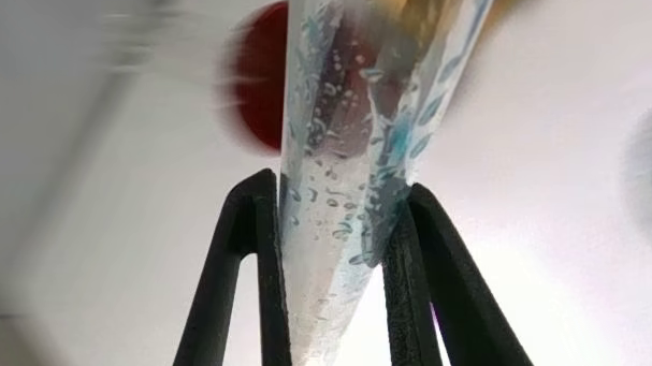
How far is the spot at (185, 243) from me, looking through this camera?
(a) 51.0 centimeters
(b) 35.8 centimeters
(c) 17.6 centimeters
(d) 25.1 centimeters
a

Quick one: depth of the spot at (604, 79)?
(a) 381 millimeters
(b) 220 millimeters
a

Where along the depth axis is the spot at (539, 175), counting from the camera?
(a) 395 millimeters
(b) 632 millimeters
a

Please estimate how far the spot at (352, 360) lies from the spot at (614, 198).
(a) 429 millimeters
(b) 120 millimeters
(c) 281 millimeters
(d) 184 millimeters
d

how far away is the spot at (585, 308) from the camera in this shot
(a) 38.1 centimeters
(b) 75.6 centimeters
a

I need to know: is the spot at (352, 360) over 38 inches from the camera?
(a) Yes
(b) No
b

